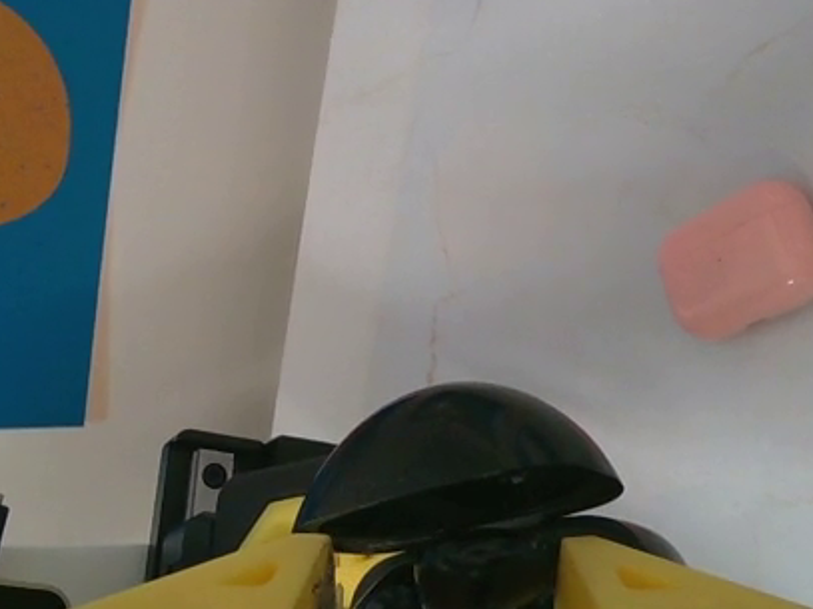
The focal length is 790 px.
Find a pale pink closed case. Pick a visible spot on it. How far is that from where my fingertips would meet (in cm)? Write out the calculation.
Where the fingertips would meet: at (448, 574), depth ≈ 9.4 cm
Pale pink closed case: at (746, 258), depth ≈ 26.2 cm
Forward = object depth − fingertip depth = 26.2 − 9.4 = 16.8 cm
Right of the fingertips ≈ 10.2 cm
Down from the fingertips ≈ -4.5 cm
Straight-line distance = √(forward² + right² + down²) = √(16.8² + 10.2² + (-4.5)²) = 20.2 cm
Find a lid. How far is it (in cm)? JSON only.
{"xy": [462, 450], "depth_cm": 9.6}
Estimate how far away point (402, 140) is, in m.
0.48
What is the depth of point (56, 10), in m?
0.54
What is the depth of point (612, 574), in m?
0.08
